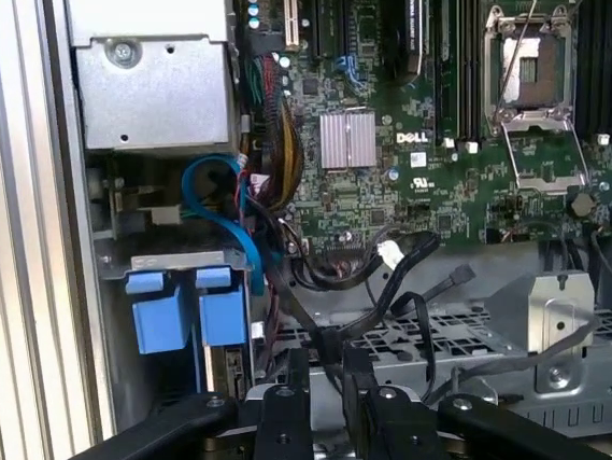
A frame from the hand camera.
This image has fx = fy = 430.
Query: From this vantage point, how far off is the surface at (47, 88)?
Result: Its depth is about 170 millimeters.
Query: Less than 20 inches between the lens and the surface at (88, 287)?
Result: yes
